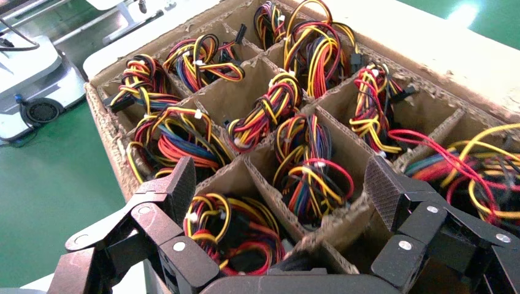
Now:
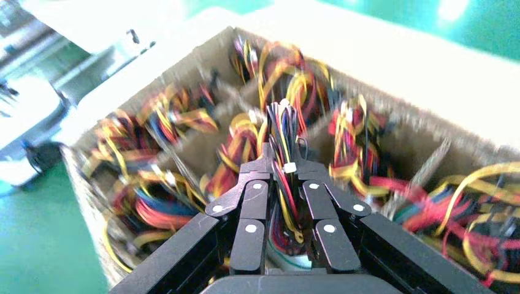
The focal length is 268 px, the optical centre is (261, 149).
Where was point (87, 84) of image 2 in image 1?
[88, 47]
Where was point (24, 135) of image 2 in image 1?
[17, 88]
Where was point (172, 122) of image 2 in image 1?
[197, 67]
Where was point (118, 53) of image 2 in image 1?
[123, 18]
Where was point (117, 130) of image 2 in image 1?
[141, 68]
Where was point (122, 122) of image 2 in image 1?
[146, 62]
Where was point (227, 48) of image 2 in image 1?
[253, 7]
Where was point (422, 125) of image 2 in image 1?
[439, 92]
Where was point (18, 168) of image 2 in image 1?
[8, 120]
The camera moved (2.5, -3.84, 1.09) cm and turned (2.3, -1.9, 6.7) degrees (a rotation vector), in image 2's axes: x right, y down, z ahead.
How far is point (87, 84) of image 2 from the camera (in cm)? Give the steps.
Same point in image 1: (88, 47)
Lens distortion: small
Corrected for the turn = (88, 47) rotated by (-2.3, 1.9, -6.7) degrees = (93, 81)
Parallax in x = 93 - 87 = 6 px, too small to triangulate
Depth by eye ≈ 197.1 cm
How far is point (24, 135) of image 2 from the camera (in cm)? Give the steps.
Same point in image 1: (17, 88)
Lens distortion: small
Corrected for the turn = (17, 88) rotated by (-2.3, 1.9, -6.7) degrees = (30, 128)
Parallax in y = 128 - 135 = -7 px, too small to triangulate
Depth by eye ≈ 142.0 cm
